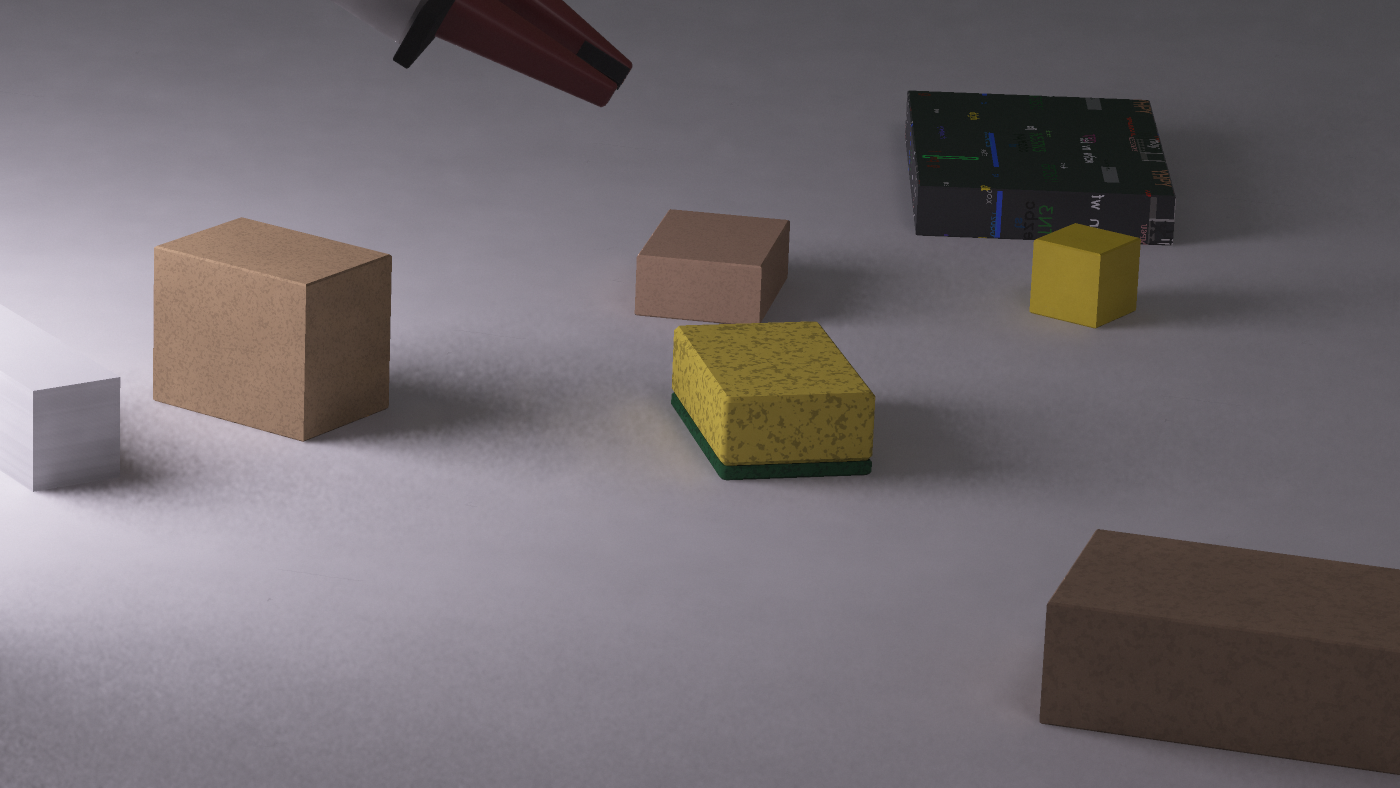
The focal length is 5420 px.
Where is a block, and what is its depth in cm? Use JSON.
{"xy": [1085, 275], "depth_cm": 240.7}
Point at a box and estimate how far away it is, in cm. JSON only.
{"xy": [1036, 166], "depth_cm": 256.8}
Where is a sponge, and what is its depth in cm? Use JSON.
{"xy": [772, 400], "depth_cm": 219.3}
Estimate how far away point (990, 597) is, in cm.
208.5
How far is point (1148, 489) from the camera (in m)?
2.211
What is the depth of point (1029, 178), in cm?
254.9
